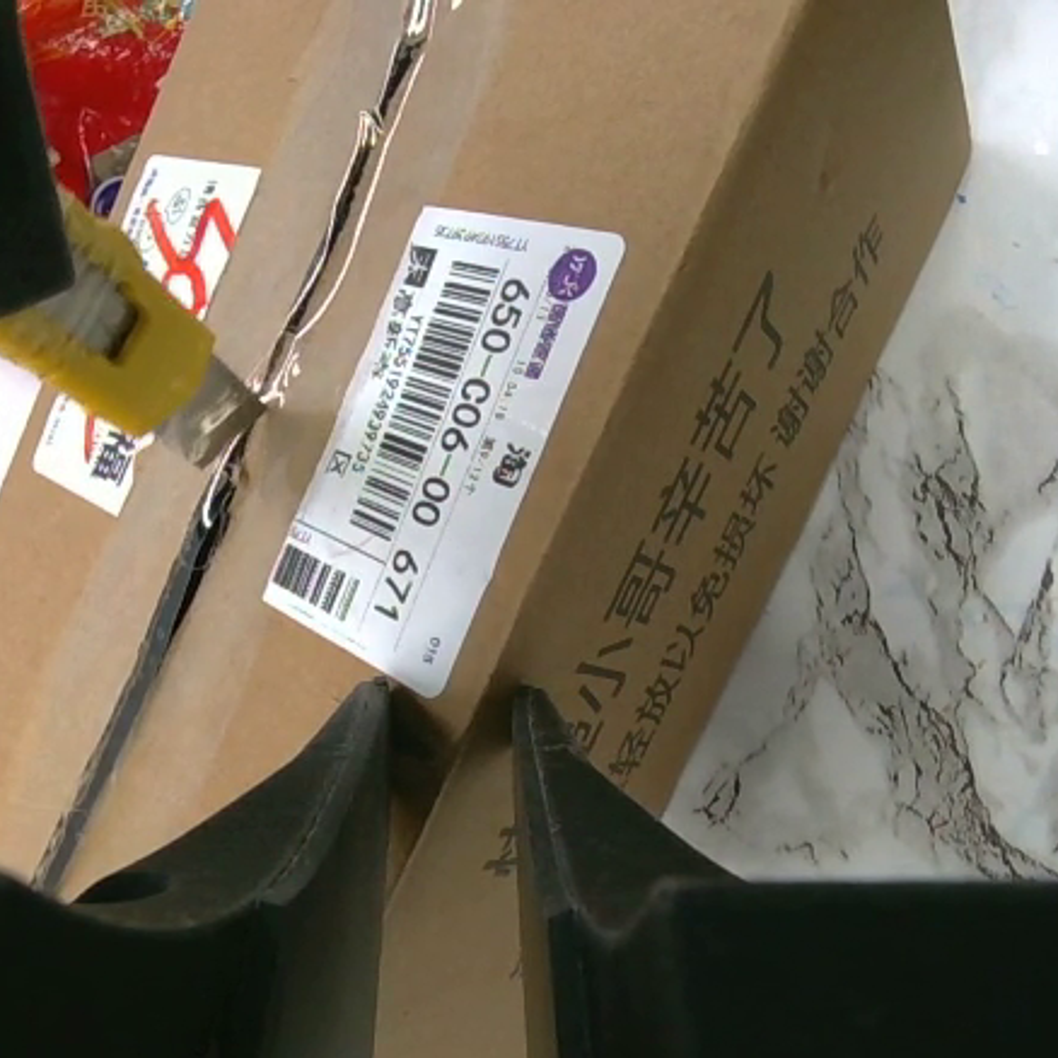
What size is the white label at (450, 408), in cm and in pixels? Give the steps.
Actual size: about 7.4 cm
Edges: (350, 649), (527, 223)
Apparent size = sqrt((527 - 350)^2 + (649 - 223)^2) = 461 px
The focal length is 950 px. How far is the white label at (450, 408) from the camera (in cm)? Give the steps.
Distance from the camera = focal length * actual size / apparent size = 950 * 7.4 / 461 = 15.2 cm
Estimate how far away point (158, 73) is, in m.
0.336
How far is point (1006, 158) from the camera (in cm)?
20.2
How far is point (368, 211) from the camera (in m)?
0.169
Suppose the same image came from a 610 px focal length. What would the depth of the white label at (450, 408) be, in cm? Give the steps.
Distance from the camera = focal length * actual size / apparent size = 610 * 7.4 / 461 = 9.8 cm
